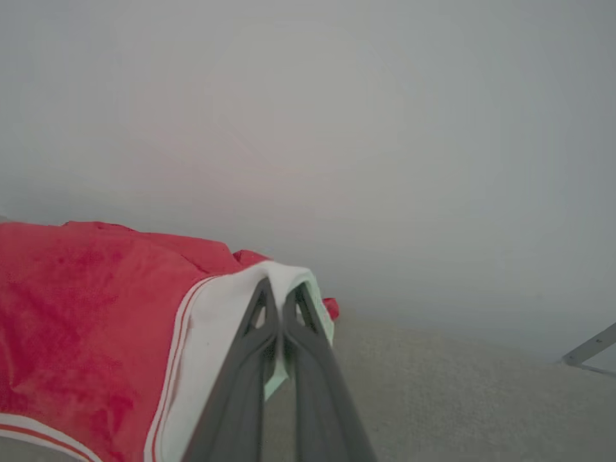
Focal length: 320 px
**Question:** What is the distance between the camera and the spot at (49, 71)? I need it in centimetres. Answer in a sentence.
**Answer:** The depth of the spot at (49, 71) is 32.4 cm.

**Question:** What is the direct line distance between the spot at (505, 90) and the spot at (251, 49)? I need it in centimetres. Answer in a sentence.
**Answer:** Measured point to point, the spot at (505, 90) and the spot at (251, 49) are 21.7 cm apart.

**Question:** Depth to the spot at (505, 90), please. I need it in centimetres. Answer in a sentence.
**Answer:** The spot at (505, 90) lies at roughly 27.8 cm from the camera.

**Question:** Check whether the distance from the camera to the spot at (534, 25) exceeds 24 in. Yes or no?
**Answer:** no

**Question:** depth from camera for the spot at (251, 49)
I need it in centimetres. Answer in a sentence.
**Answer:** Along the camera's viewing axis, the spot at (251, 49) is 27.7 cm out.

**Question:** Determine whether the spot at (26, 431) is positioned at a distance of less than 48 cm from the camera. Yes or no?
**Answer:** yes

